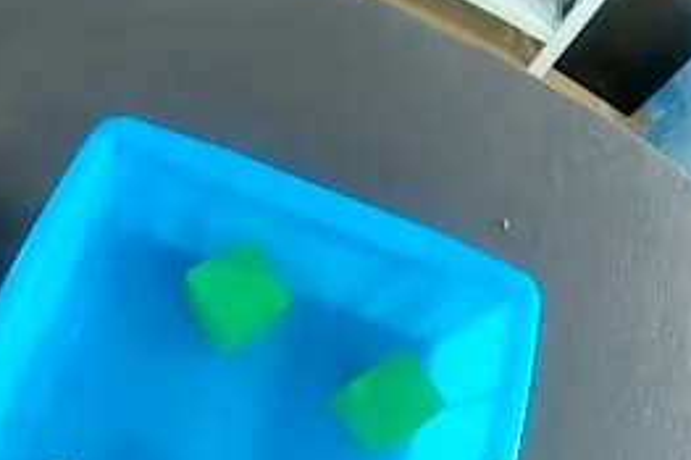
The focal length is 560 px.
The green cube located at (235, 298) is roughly 3 cm across.
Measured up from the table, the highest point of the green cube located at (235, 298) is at 4 cm.
